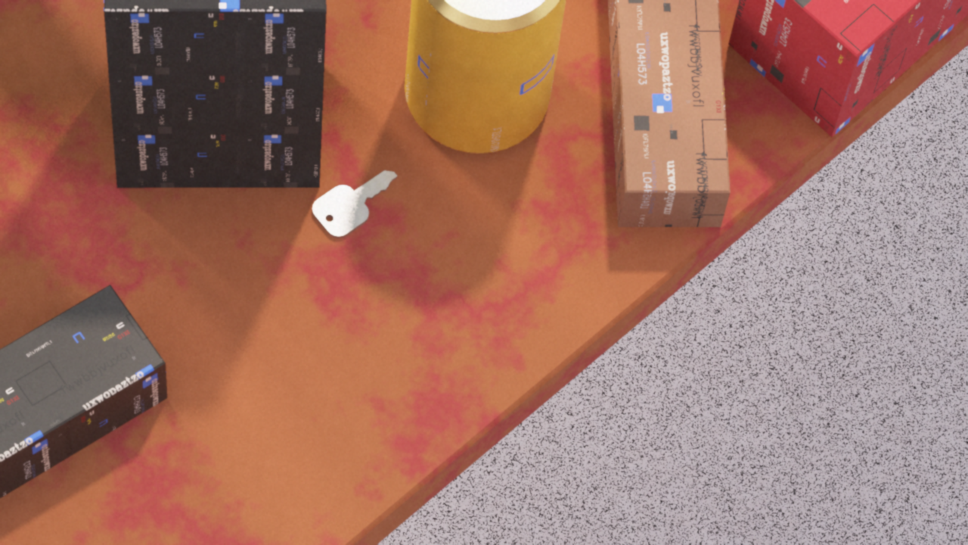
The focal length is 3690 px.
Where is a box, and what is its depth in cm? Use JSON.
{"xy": [216, 91], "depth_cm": 155.9}
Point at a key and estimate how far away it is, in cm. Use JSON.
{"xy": [349, 205], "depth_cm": 164.1}
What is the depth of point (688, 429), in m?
2.42
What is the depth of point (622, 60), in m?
1.64
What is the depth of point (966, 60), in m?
2.55
